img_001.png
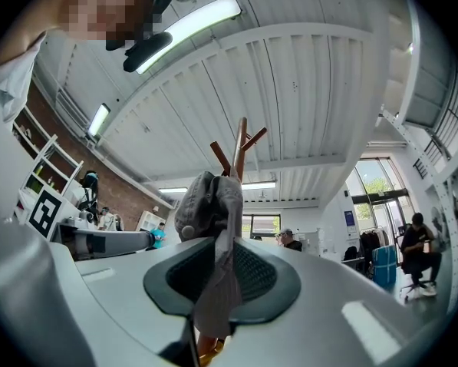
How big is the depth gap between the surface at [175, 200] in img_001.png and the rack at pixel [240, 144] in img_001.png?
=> 4.25 m
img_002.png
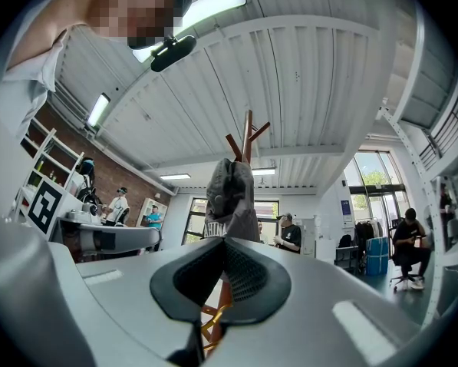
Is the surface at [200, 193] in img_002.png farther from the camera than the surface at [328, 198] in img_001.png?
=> Yes
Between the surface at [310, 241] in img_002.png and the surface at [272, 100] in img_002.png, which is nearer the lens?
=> The surface at [272, 100] in img_002.png
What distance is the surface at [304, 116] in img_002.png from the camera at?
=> 1.49 m
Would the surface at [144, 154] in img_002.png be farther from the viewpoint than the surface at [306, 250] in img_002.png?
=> Yes
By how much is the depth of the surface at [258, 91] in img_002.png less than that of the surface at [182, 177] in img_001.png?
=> 1.56 m
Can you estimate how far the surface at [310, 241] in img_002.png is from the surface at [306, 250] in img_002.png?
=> 0.28 m
